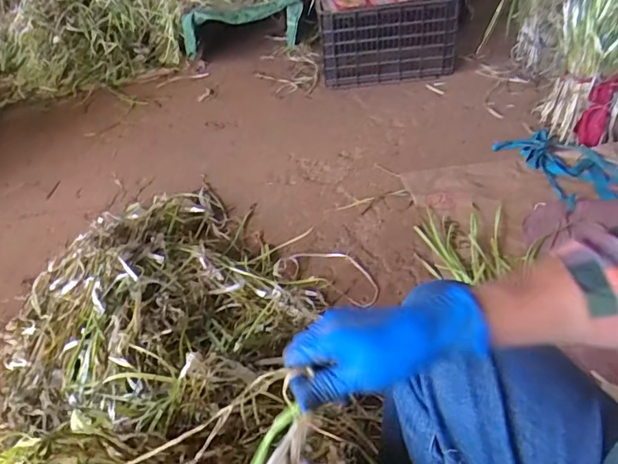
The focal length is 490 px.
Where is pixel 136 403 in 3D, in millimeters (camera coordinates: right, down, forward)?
(-292, 290, 819)

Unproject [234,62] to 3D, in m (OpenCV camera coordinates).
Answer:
(-0.315, -0.710, 2.041)

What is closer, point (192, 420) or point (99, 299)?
point (192, 420)

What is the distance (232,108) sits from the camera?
5.762ft

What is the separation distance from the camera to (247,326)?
3.159 ft

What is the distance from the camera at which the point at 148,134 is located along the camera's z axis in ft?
5.532

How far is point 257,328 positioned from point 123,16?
65.60 inches

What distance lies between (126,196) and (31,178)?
32.8cm

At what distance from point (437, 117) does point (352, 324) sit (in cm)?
140.6

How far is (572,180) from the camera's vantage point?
1.235 m

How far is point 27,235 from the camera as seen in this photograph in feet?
4.323

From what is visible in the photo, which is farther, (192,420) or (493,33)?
(493,33)

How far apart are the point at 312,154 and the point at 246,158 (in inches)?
8.44

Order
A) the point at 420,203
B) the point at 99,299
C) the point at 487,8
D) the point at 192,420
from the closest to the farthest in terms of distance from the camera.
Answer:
1. the point at 192,420
2. the point at 99,299
3. the point at 420,203
4. the point at 487,8

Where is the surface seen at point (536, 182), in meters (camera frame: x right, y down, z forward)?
(0.580, -0.125, 1.262)

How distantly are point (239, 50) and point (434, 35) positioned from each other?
0.806 metres

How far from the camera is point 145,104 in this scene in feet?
5.993

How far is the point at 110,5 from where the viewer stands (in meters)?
2.007

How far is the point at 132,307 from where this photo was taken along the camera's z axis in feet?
3.146

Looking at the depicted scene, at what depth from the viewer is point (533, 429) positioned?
44.6 cm

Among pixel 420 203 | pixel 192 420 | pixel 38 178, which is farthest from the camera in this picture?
pixel 38 178

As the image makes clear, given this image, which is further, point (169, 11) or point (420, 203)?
point (169, 11)

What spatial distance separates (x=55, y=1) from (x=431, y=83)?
1.560 meters
